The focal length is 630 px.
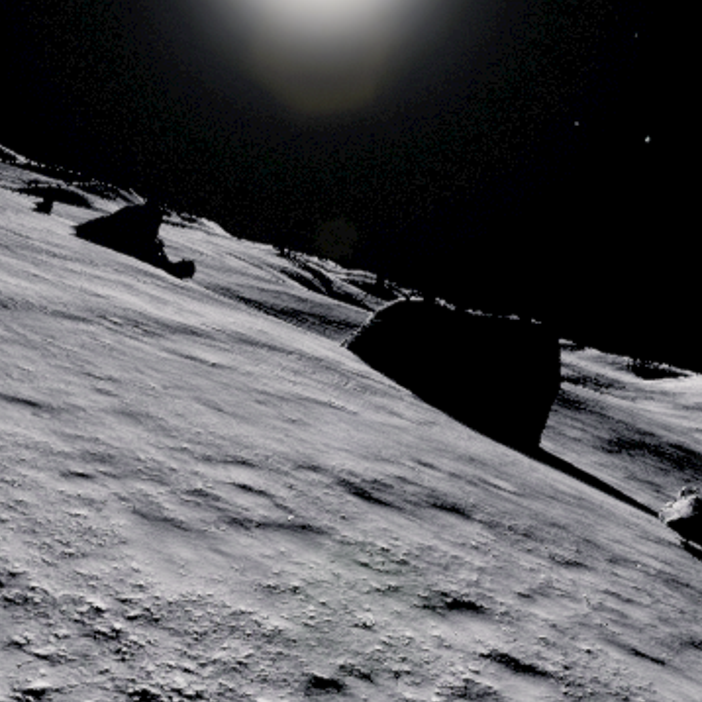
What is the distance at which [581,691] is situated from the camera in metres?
6.36

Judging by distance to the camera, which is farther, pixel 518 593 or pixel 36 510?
pixel 518 593

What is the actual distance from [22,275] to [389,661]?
21.5 m

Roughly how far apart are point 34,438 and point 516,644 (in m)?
6.42

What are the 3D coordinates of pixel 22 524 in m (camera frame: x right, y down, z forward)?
(-3.15, 1.65, 6.04)

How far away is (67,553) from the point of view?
5774 mm

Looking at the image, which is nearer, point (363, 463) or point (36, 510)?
point (36, 510)

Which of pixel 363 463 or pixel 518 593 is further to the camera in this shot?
pixel 363 463

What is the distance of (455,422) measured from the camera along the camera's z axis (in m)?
23.0

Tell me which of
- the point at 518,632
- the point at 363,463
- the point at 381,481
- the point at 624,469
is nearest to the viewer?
the point at 518,632

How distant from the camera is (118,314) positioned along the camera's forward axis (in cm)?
2067

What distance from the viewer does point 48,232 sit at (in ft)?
145

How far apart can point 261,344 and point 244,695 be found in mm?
20146

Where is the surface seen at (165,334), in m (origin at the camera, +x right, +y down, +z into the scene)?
(-5.89, -0.54, 19.79)

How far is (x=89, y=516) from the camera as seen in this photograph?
6.63 metres

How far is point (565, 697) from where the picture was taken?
6.15 metres

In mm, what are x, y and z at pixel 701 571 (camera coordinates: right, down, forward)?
(7291, 4585, 13475)

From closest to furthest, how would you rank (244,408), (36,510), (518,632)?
1. (36,510)
2. (518,632)
3. (244,408)

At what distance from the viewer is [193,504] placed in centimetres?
780

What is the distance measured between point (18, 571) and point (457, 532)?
669 cm

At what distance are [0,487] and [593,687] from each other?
642 centimetres

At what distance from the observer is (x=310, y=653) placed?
545 centimetres

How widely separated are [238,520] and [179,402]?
16.6 ft
